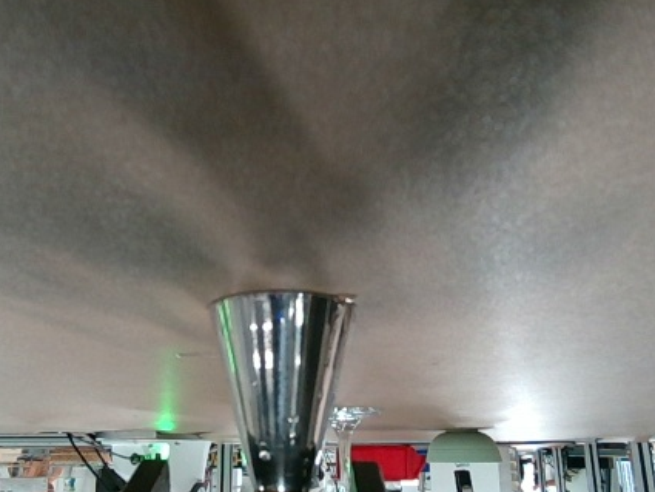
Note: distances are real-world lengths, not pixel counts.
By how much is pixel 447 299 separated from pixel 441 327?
0.035 metres

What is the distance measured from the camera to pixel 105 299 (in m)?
0.150

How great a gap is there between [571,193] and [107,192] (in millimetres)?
71

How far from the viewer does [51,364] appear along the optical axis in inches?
9.95

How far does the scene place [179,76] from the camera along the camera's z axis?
0.064 meters

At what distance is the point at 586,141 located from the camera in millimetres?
80

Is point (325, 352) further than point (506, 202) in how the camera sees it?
Yes

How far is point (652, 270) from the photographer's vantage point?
0.136 m

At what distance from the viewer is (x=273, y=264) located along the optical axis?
12.5 cm

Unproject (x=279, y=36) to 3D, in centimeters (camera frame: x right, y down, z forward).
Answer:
(-0.5, -2.0, 5.8)

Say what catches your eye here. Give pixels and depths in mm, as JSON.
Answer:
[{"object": "shiny metal cup", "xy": [285, 383], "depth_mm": 148}]

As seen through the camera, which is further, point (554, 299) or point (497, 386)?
point (497, 386)

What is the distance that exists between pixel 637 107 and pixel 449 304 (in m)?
0.095

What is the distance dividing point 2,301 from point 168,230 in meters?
0.074

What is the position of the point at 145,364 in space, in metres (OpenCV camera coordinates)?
(-0.080, 0.052, 0.257)

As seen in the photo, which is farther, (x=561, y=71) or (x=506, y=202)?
(x=506, y=202)

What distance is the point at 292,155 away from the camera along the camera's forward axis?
81mm

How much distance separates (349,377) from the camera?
1.012ft
